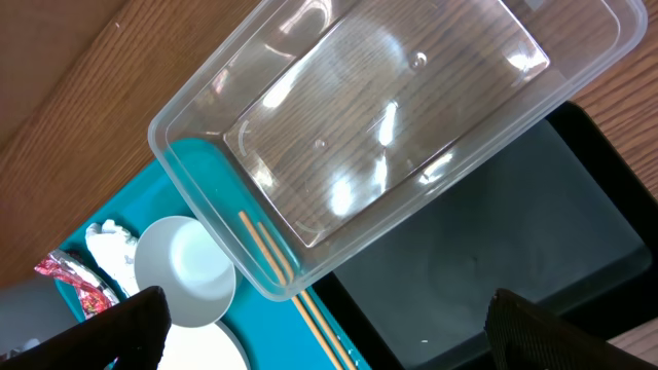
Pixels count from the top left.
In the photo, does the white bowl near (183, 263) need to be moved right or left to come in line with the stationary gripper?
Right
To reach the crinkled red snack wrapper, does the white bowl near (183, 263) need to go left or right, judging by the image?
Left
